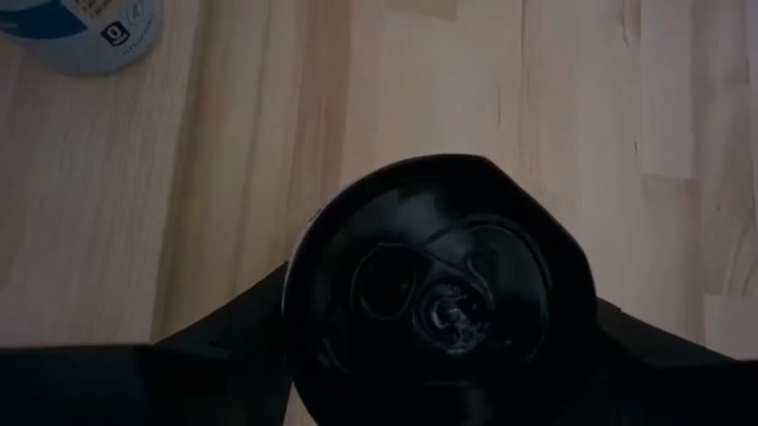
pre-approach fingertip alignment for the can (cm; use signs: + is right and up) = -11.7, 7.0
fingertip plane to the can (cm) = 5.5
